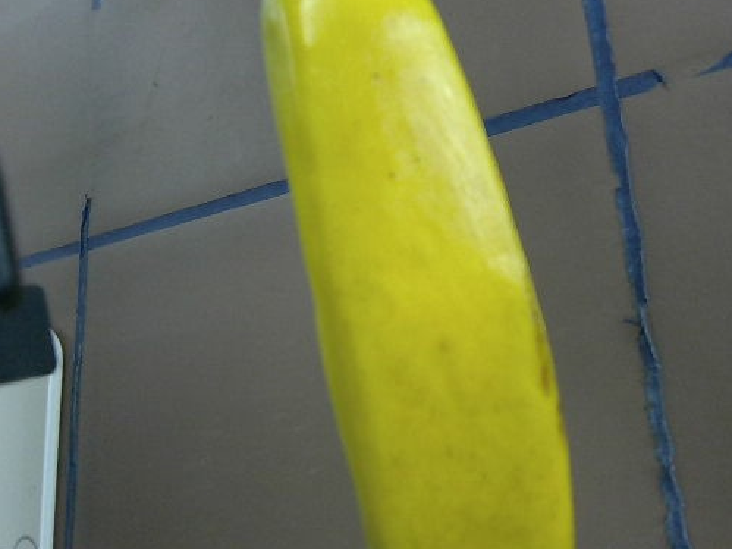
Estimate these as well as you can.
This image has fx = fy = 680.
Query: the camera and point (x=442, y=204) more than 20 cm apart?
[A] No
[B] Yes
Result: [A] No
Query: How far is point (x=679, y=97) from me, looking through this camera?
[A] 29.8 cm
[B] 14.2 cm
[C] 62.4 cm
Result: [A] 29.8 cm
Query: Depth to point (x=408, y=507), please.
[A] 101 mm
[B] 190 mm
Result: [A] 101 mm
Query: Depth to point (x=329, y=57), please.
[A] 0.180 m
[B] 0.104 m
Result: [B] 0.104 m
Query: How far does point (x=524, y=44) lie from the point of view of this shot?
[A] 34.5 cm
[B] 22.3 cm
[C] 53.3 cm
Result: [A] 34.5 cm
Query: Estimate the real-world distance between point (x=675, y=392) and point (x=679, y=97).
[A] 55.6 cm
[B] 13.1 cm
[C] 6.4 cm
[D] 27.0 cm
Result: [B] 13.1 cm
